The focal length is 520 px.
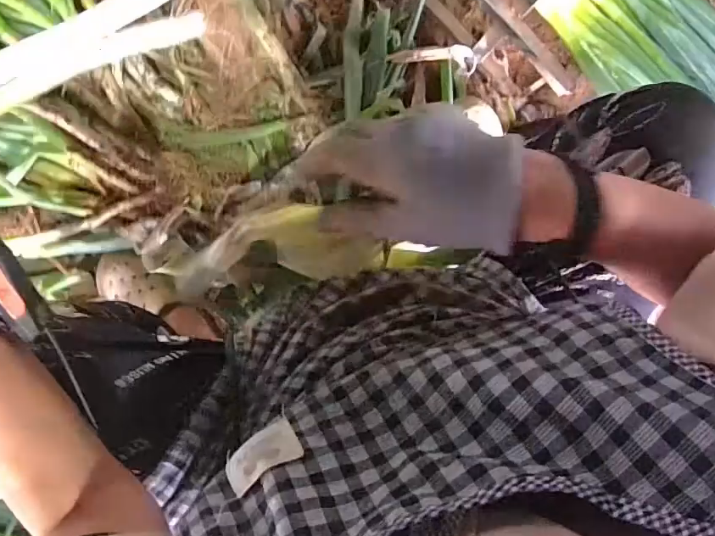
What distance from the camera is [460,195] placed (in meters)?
0.287

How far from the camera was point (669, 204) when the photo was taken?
12.15 inches

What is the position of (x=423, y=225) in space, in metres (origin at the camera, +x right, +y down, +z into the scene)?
(0.038, -0.024, 0.298)

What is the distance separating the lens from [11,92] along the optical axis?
292 mm

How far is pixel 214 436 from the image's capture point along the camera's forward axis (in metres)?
0.399

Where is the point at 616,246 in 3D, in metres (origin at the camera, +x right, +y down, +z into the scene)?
(0.167, -0.009, 0.302)

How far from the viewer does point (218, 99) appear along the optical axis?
0.707 metres

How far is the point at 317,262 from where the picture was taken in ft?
2.111

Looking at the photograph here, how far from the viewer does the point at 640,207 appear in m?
0.302

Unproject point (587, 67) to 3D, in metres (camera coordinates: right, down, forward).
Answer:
(0.342, -0.268, 0.655)

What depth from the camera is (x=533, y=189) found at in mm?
279

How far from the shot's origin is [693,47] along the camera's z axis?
0.641 metres
